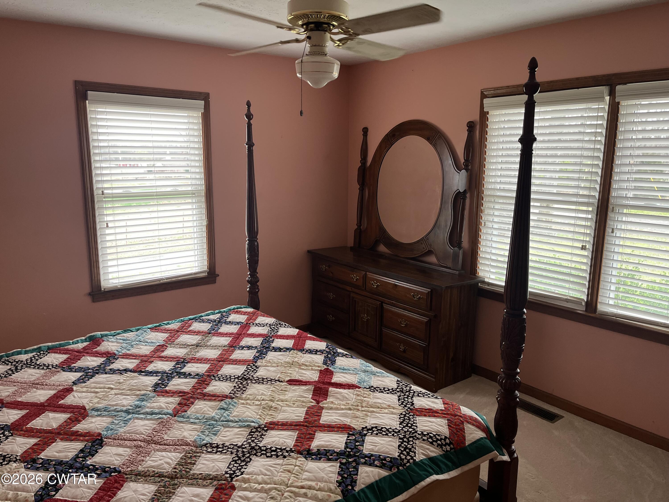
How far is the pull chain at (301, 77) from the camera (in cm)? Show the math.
Opposite edges: (306, 37), (302, 116)
Physical size ~ 31.4 cm
Apparent size = sqrt((306 - 302)**2 + (116 - 37)**2) = 79 px
Focal length ~ 500 px
Depth = focal length * physical size / apparent size = 500 * 31.4 / 79 = 198.7 cm
